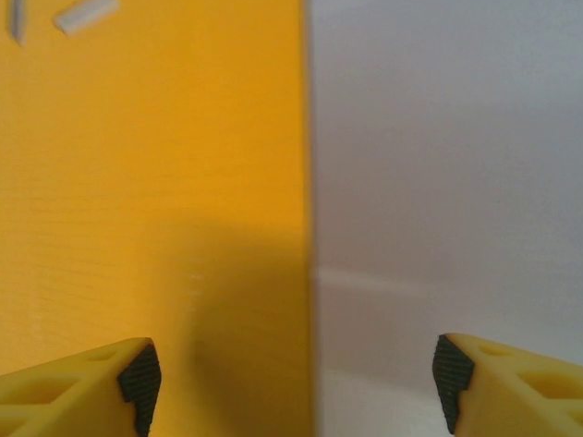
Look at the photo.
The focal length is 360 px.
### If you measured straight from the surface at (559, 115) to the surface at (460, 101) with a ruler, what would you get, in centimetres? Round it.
5 cm

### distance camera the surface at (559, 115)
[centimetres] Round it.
17 cm

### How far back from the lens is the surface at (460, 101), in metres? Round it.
0.20 m

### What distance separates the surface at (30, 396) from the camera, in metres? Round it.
0.07 m

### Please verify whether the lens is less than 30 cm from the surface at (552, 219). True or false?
true

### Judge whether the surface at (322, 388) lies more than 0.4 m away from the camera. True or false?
false

